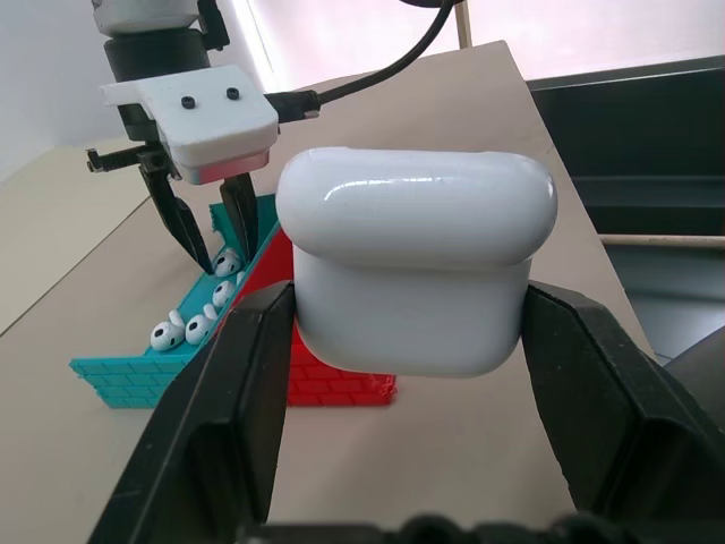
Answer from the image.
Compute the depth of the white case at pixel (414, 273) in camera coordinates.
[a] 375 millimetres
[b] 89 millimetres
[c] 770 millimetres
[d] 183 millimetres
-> b
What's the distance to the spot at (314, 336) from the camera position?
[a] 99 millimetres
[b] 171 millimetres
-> a
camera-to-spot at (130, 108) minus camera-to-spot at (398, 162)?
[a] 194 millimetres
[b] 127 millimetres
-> b
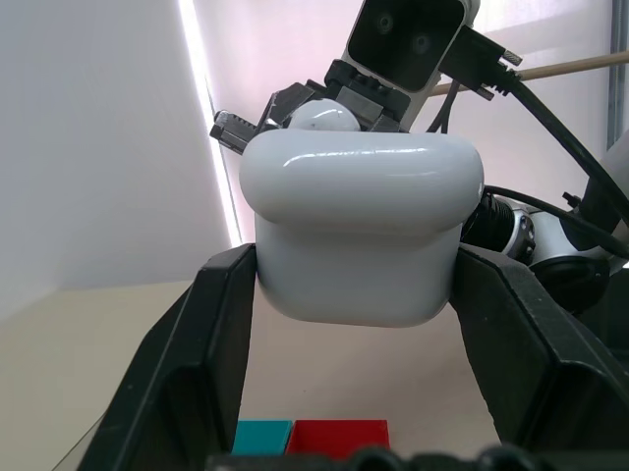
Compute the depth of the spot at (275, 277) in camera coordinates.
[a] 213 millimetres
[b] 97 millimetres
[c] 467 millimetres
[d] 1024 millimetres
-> b
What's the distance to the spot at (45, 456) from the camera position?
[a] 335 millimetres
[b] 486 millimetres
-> a
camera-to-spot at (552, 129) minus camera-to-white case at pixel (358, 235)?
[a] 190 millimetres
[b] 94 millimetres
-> b
